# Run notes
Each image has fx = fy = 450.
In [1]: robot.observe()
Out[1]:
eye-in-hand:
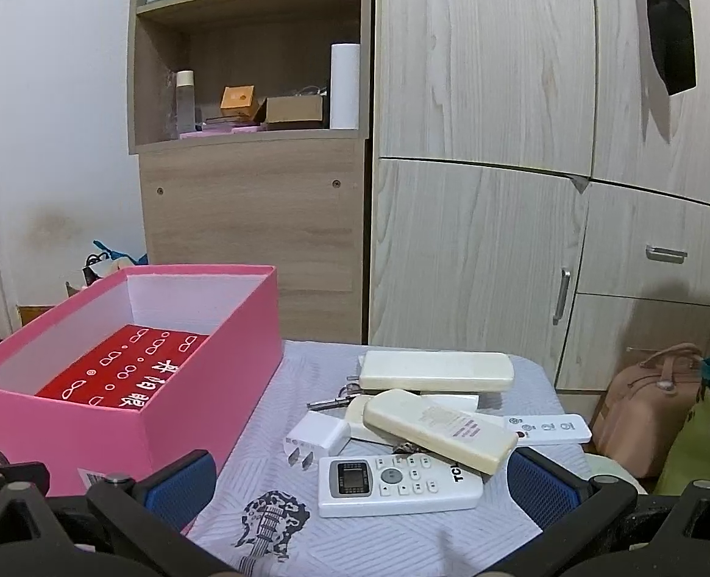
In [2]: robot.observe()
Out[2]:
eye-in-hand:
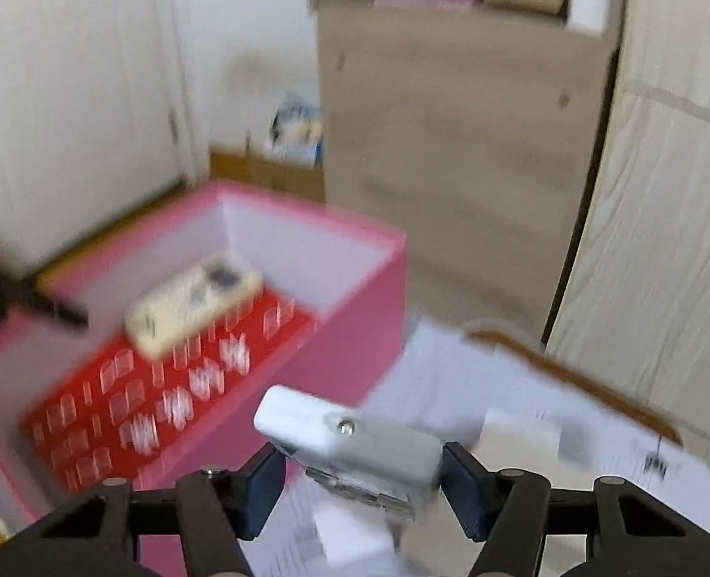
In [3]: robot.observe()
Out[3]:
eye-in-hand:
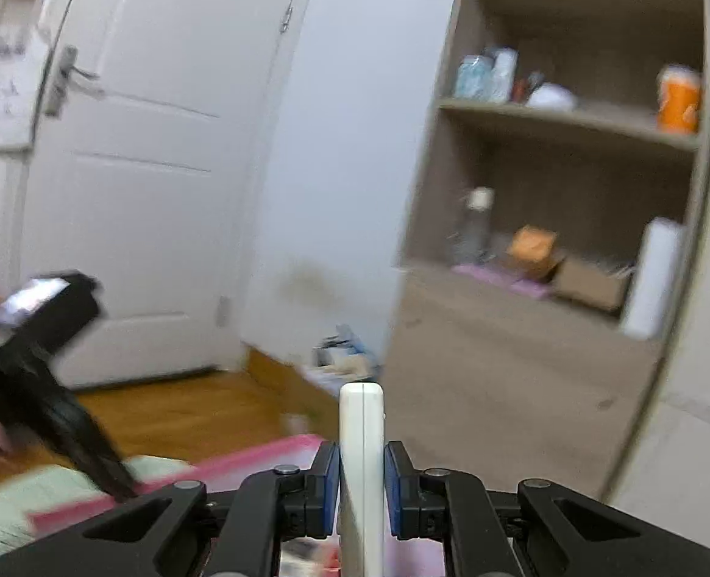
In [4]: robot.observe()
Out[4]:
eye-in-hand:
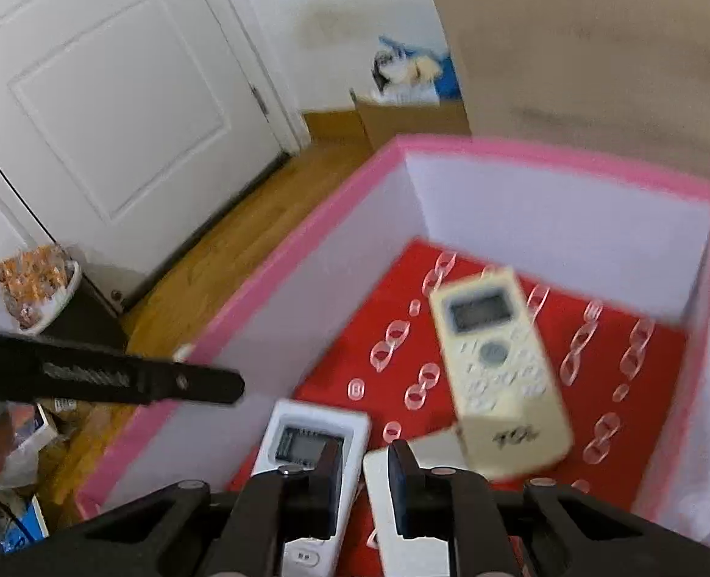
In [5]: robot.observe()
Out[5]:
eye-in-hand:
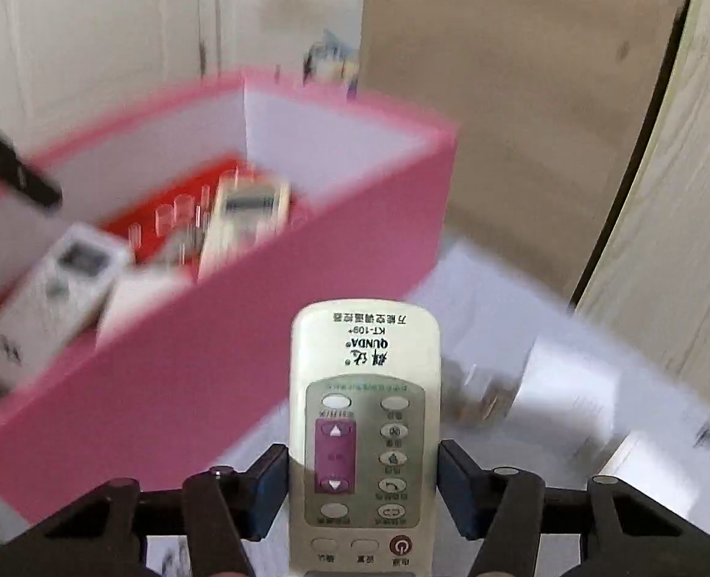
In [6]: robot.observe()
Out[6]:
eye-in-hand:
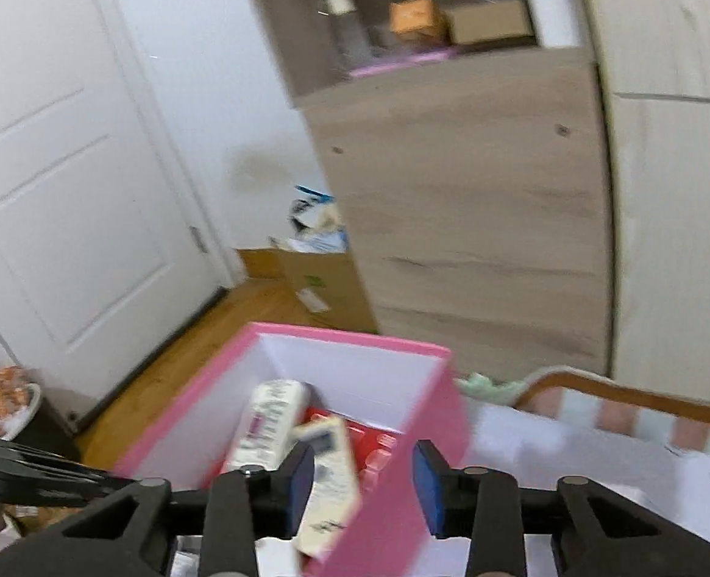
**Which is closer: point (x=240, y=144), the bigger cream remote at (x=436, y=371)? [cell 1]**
the bigger cream remote at (x=436, y=371)

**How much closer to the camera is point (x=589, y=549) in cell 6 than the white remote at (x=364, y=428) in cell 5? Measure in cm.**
5.9 centimeters

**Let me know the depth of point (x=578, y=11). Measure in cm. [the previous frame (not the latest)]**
approx. 42.6 centimeters

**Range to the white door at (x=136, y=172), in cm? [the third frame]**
approx. 121.9 centimeters

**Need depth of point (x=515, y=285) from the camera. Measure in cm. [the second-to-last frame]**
approx. 32.4 centimeters

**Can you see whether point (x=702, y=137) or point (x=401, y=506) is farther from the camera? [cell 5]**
point (x=702, y=137)

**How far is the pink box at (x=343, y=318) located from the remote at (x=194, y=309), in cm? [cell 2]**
approx. 15.5 centimeters

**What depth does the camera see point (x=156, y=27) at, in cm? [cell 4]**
approx. 104.7 centimeters

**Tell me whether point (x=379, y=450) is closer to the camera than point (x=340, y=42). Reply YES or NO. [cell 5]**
YES

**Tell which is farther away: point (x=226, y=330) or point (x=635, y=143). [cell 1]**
point (x=635, y=143)

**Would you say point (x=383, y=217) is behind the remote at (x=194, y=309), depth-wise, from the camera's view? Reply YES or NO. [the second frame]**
YES

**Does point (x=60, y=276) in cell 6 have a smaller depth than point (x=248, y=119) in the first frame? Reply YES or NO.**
NO

